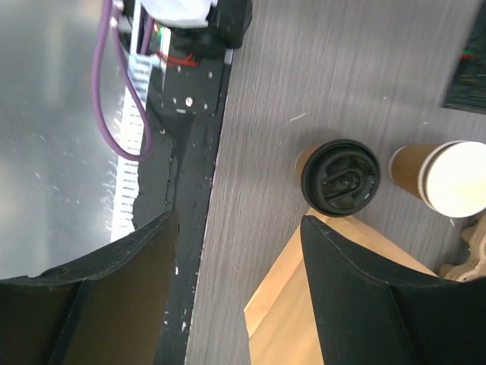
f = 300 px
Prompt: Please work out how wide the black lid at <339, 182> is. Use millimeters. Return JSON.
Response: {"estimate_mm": 81}

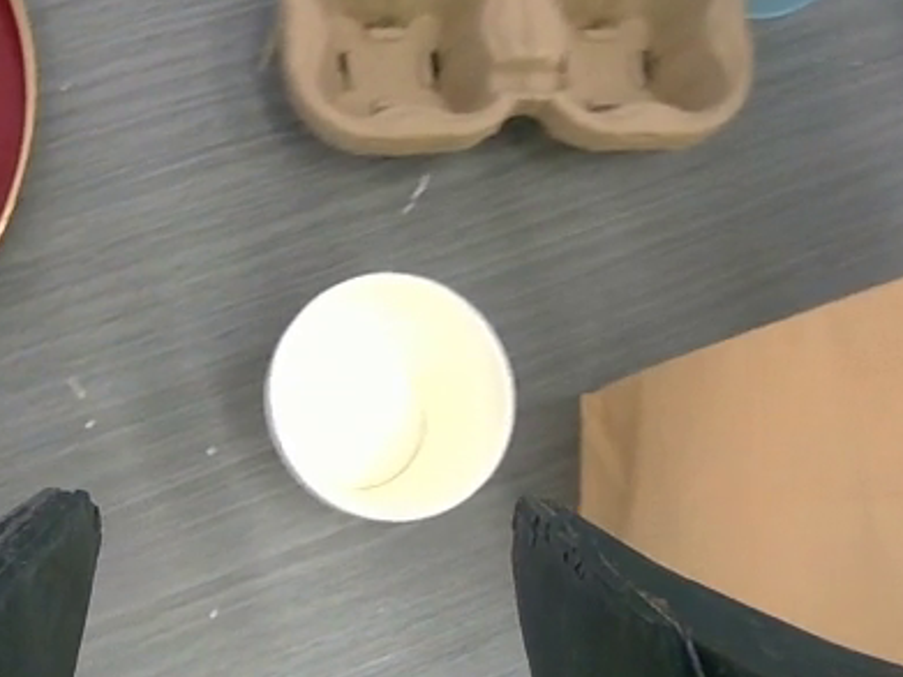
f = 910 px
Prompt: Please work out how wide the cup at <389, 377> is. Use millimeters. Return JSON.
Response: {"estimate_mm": 89}

